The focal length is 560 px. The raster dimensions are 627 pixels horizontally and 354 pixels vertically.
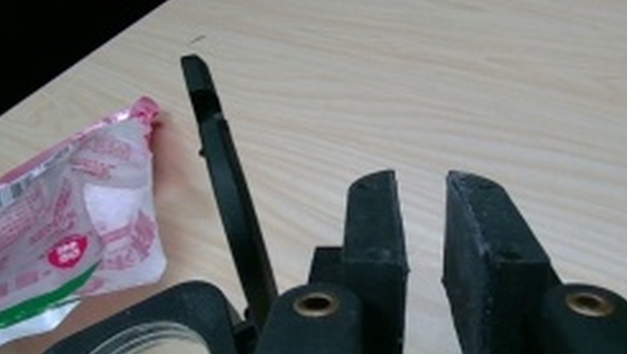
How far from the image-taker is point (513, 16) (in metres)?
0.395

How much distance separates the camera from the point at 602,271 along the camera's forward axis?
0.235m

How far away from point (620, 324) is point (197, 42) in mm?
494

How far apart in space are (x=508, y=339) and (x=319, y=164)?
272 millimetres

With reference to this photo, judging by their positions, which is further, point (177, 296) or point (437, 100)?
point (437, 100)

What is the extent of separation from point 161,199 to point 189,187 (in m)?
0.020

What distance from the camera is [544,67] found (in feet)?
1.131

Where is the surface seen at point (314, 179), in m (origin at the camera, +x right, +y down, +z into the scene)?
(0.002, 0.002, 0.337)

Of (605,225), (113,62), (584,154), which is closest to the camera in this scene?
(605,225)

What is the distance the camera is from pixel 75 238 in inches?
11.22

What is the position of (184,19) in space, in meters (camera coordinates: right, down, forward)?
(-0.124, -0.154, 0.559)

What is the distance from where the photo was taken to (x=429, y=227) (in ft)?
0.929

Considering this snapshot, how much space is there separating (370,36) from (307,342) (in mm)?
395

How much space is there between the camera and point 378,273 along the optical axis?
75mm

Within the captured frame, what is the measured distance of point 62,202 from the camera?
319mm

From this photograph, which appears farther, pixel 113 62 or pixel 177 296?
pixel 113 62

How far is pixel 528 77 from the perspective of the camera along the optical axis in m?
0.343

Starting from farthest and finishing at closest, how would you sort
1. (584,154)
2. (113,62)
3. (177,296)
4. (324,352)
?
(113,62)
(584,154)
(177,296)
(324,352)

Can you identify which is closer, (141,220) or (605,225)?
(605,225)

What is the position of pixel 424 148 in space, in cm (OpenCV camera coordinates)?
(6.7, -1.7, 32.6)

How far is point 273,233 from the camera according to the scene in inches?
12.45

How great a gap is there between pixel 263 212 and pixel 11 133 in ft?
0.942

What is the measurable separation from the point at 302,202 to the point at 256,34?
0.726 ft
